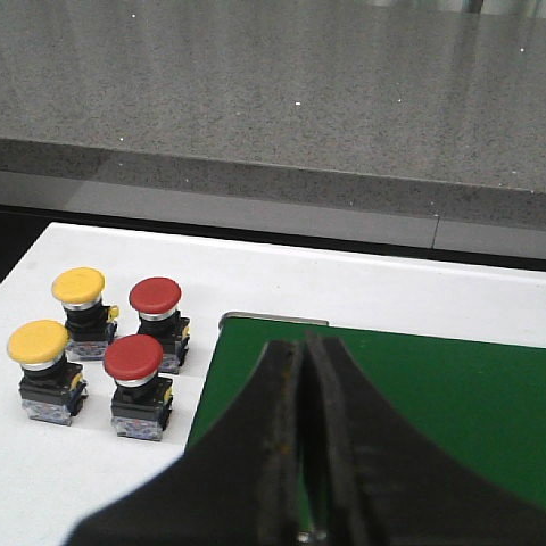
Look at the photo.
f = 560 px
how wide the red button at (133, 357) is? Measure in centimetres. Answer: 3.7 centimeters
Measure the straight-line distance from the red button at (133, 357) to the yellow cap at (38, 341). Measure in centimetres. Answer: 6.6 centimeters
